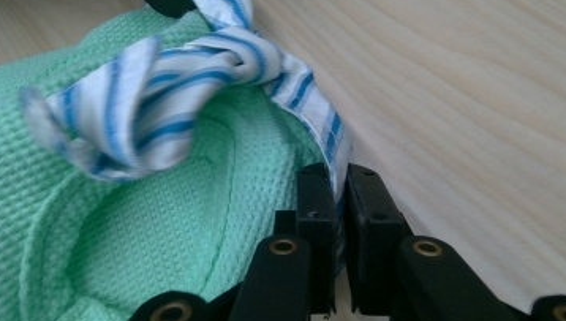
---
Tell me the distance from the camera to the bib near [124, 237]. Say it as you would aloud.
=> Ten centimetres.
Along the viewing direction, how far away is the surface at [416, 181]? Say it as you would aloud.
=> Twelve centimetres.
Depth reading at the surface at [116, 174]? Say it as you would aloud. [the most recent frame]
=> Eight centimetres.
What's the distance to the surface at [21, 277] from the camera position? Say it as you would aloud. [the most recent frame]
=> Nine centimetres.
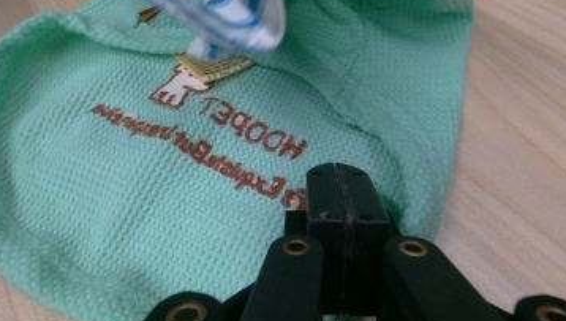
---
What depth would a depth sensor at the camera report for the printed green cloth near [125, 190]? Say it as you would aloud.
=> Ten centimetres.
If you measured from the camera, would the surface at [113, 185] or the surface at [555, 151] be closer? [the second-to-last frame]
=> The surface at [113, 185].
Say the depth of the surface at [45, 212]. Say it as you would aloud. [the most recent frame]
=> Ten centimetres.
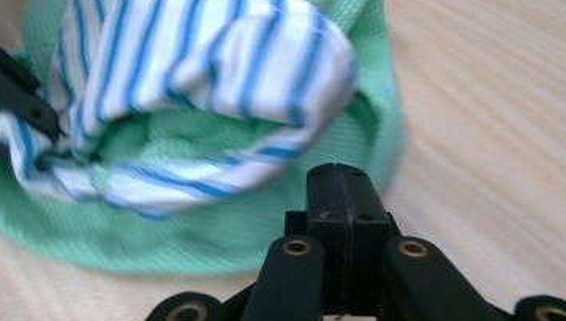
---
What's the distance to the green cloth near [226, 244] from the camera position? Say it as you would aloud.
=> Ten centimetres.
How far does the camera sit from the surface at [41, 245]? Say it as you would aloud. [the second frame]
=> Ten centimetres.
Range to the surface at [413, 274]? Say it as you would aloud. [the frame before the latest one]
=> Six centimetres.
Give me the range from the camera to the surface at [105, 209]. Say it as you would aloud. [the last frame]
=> Eleven centimetres.
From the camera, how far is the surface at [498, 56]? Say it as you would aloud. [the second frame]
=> Thirteen centimetres.
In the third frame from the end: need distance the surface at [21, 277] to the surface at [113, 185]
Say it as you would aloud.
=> Three centimetres.
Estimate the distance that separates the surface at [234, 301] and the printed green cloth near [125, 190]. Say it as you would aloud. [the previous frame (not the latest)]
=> Five centimetres.
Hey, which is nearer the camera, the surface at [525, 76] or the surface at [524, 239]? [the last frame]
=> The surface at [524, 239].
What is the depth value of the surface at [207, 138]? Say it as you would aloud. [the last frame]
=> Thirteen centimetres.
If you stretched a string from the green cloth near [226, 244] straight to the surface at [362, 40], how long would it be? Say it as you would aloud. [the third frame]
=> Eleven centimetres.
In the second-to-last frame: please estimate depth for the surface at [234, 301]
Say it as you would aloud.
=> Six centimetres.
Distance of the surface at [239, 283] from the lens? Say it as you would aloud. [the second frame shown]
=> Nine centimetres.
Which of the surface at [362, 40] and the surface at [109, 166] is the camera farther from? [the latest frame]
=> The surface at [362, 40].
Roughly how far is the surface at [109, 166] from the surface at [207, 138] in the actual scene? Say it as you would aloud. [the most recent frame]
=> Three centimetres.
